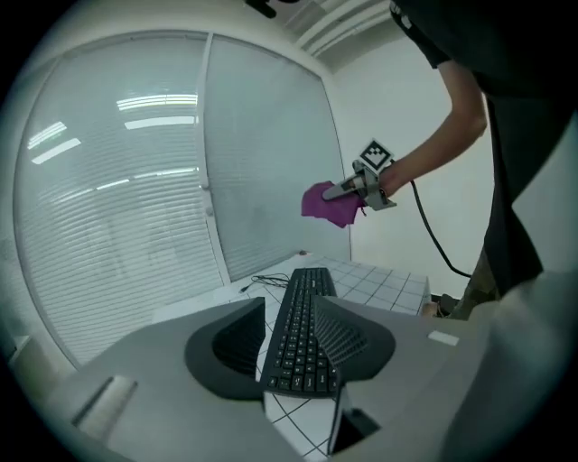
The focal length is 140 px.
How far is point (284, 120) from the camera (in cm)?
73.3
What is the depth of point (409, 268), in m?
0.838
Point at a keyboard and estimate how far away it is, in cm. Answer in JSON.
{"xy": [303, 356], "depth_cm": 19.1}
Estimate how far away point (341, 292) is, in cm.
38.8
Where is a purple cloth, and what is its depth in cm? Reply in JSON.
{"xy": [340, 210], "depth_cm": 35.2}
